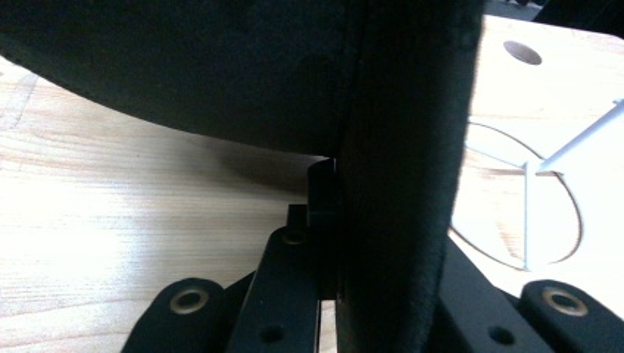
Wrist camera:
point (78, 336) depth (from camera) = 13.1 cm
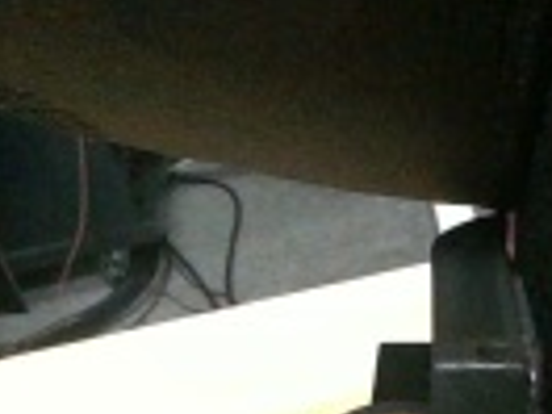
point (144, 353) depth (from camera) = 51.4 cm
